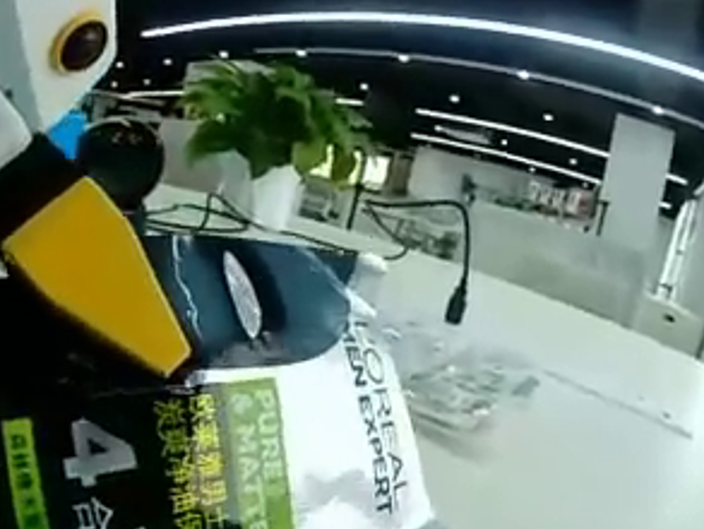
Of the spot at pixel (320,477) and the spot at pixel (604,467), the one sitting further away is the spot at pixel (604,467).
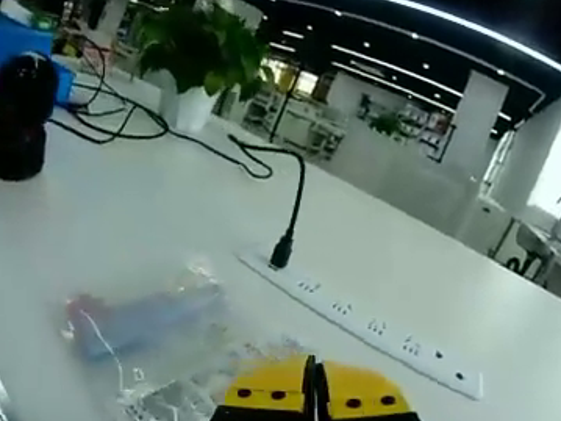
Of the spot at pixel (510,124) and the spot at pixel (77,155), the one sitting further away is the spot at pixel (510,124).
